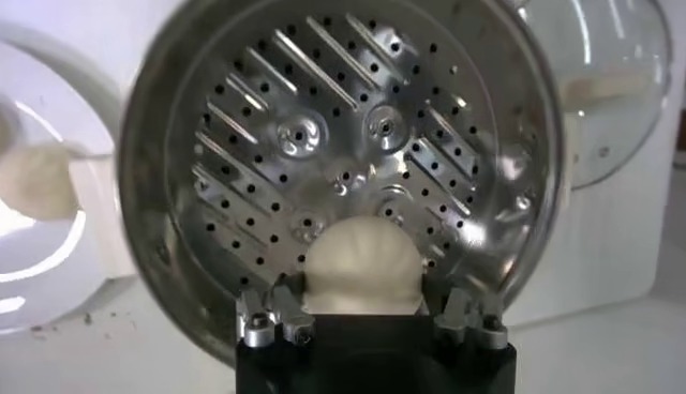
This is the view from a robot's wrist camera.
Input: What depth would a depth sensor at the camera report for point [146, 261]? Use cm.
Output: 21.7
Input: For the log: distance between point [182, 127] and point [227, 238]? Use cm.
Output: 9.3
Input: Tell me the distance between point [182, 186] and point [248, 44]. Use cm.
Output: 11.7
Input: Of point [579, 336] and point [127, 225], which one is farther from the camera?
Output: point [579, 336]
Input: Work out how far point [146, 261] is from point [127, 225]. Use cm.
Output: 2.6
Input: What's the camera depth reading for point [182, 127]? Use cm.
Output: 25.6
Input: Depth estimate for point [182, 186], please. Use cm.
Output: 26.6
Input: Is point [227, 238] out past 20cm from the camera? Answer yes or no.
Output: Yes.
